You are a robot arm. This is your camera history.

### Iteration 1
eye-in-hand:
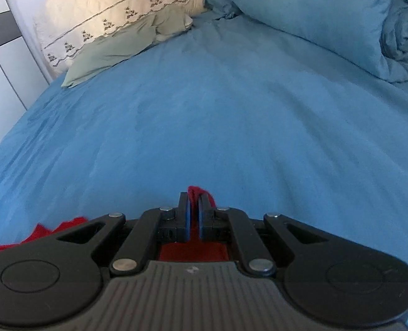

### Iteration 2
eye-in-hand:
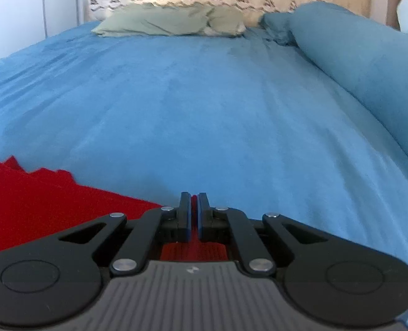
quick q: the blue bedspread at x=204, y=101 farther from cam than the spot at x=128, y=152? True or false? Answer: true
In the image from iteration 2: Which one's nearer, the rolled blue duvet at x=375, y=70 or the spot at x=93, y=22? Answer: the rolled blue duvet at x=375, y=70
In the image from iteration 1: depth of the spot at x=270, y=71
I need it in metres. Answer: 0.304 meters
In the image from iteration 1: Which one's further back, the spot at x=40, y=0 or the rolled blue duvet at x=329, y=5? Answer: the spot at x=40, y=0
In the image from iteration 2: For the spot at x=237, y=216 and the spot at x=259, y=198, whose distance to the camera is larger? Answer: the spot at x=259, y=198
